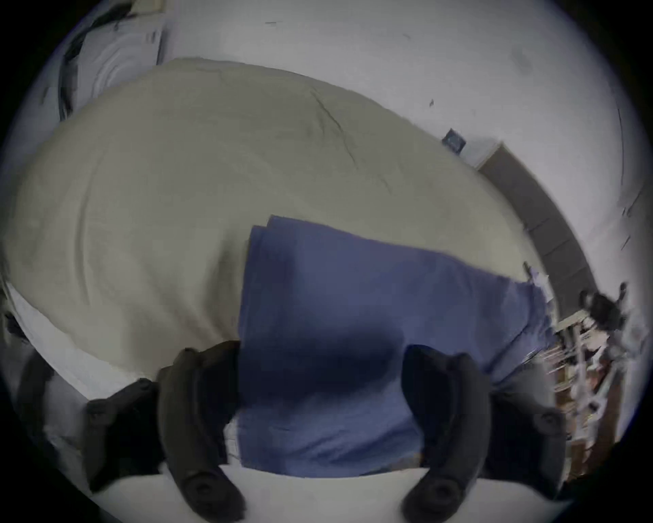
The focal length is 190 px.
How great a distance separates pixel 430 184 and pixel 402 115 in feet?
2.999

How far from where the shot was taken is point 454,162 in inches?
25.29

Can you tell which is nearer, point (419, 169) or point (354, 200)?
point (354, 200)

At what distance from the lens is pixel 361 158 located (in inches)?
9.66

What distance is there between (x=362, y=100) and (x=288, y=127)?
2.165ft

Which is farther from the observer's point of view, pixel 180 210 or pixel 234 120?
pixel 234 120

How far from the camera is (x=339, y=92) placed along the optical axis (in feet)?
1.762

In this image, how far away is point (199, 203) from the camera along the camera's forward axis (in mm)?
123

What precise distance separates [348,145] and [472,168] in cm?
118.5

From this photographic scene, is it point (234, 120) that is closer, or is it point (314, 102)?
point (234, 120)

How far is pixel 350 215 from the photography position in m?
0.176

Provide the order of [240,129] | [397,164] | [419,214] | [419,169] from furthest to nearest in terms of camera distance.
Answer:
1. [419,169]
2. [397,164]
3. [419,214]
4. [240,129]

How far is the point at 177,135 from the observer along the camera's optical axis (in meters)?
0.144

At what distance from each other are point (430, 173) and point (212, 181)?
1.345 feet

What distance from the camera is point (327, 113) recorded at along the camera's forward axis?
0.307 m

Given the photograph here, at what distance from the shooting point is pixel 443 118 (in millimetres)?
822

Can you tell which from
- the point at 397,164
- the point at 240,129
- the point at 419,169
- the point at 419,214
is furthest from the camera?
the point at 419,169

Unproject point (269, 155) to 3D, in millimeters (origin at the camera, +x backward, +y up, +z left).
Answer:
(-177, 113, 60)

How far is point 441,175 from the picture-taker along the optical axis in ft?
1.308

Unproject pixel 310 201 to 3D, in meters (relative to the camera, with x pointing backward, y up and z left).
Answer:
(-0.165, 0.054, 0.014)

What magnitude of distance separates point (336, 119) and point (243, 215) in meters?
0.305

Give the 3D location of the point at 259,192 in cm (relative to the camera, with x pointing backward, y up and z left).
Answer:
(-14.9, 5.8, 5.7)

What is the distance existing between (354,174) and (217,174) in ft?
0.503
